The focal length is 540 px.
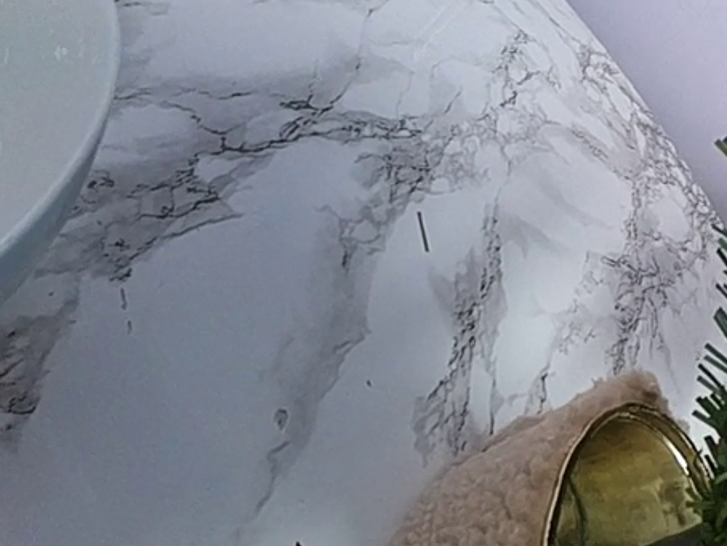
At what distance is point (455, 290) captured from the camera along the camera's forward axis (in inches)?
8.38

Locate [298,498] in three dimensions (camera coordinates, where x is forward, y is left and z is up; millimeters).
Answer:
(143, 19, -63)

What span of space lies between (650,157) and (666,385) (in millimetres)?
236

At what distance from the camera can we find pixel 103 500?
116mm

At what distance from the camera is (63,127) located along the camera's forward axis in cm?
8.8

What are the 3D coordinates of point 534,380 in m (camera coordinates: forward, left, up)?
(0.216, -0.071, -0.045)

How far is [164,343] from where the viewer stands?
0.467 feet

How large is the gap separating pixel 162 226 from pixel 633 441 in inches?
6.20

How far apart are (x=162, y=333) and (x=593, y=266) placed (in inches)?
9.14

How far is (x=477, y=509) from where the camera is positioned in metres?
0.12

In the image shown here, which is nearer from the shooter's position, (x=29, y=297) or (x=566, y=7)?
(x=29, y=297)

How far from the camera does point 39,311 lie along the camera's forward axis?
126 mm

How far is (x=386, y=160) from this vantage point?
223 millimetres

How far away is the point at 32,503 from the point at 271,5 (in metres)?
0.22

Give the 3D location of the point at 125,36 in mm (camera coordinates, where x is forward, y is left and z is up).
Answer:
(176, 90, 88)

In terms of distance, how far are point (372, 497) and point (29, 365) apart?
0.10 metres

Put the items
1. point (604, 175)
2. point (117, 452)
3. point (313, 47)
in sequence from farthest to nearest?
point (604, 175) > point (313, 47) > point (117, 452)

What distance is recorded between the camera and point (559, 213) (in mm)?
284

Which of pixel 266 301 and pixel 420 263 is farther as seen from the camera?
pixel 420 263

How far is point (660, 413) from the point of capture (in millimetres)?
138

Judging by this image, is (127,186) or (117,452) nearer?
(117,452)

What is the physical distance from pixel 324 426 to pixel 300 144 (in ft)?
0.34

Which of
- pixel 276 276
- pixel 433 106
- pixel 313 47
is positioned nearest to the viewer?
pixel 276 276
